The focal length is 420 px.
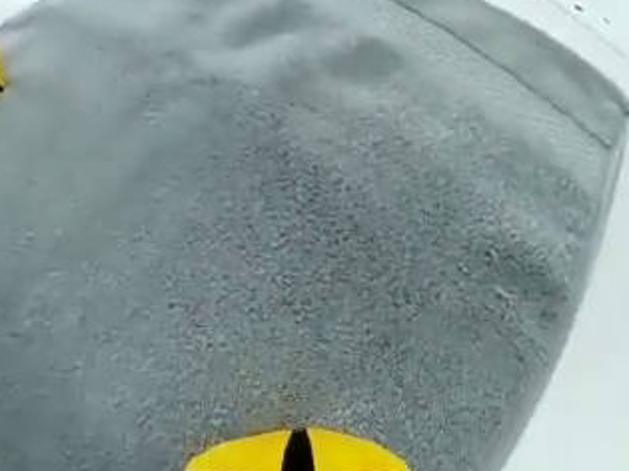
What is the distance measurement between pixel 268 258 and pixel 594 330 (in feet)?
0.448

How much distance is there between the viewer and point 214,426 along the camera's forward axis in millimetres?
113

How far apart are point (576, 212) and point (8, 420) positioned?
24.1cm

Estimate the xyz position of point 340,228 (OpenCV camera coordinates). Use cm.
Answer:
(0.9, -0.3, 14.9)

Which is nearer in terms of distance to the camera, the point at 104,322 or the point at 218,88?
the point at 104,322

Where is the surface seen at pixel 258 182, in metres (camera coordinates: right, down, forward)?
(-0.020, -0.020, 0.154)

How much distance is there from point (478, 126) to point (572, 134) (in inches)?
2.46

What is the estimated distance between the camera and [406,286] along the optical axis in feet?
0.461

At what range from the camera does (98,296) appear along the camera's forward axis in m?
0.128

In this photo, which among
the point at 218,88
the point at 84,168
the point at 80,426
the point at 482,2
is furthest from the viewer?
the point at 482,2

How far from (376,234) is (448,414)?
0.067 m

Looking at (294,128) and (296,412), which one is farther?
(294,128)

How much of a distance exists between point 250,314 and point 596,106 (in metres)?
0.233

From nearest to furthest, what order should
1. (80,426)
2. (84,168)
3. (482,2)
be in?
1. (80,426)
2. (84,168)
3. (482,2)

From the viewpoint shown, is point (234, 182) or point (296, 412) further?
point (234, 182)

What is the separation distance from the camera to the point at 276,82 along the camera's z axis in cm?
17.8

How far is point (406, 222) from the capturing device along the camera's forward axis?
15.2 centimetres

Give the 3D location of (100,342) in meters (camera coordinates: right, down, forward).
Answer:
(-0.069, 0.035, 0.121)

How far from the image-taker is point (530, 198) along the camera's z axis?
16.5 centimetres

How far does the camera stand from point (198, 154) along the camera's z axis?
157mm

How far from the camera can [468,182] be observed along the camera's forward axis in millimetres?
164

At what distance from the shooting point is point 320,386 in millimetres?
123

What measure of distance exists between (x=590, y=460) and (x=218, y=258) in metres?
0.162
